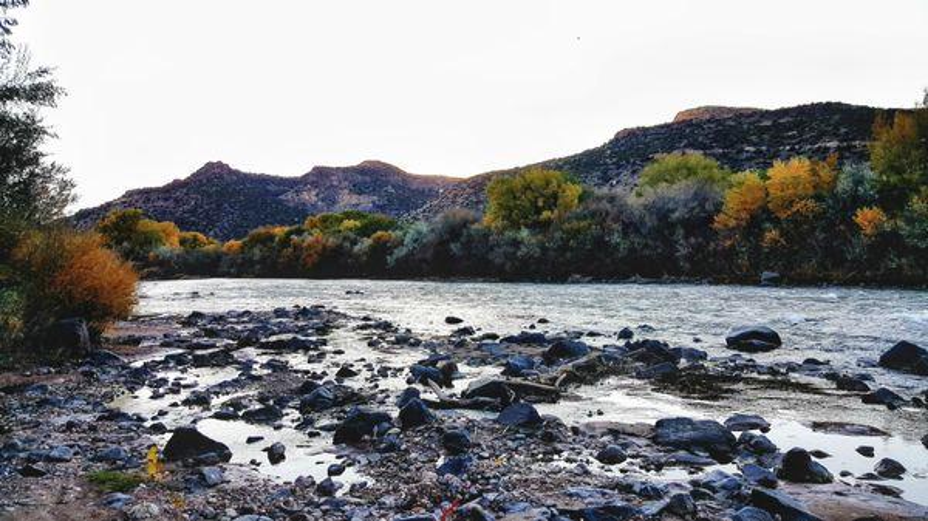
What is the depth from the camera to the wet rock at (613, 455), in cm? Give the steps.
Opposite edges: (595, 456), (627, 456)
Real span across the view ≈ 27.3 cm
Span in pixels = 627 - 595 = 32 px
Focal length ≈ 640 px
Depth = focal length * real span / span in pixels = 640 * 27.3 / 32 = 546.0 cm
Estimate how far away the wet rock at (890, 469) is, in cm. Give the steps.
Opposite edges: (875, 464), (904, 474)
Real span across the view ≈ 24.0 cm
Span in pixels = sqrt((904 - 875)^2 + (474 - 464)^2) = 31 px
Depth = focal length * real span / span in pixels = 640 * 24.0 / 31 = 495.5 cm
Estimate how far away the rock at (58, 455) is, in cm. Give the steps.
Opposite edges: (46, 454), (74, 454)
Real span across the view ≈ 24.0 cm
Span in pixels = 74 - 46 = 28 px
Depth = focal length * real span / span in pixels = 640 * 24.0 / 28 = 548.6 cm
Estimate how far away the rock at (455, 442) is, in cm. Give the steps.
Opposite edges: (440, 442), (470, 442)
Real span across the view ≈ 27.5 cm
Span in pixels = 470 - 440 = 30 px
Depth = focal length * real span / span in pixels = 640 * 27.5 / 30 = 586.7 cm
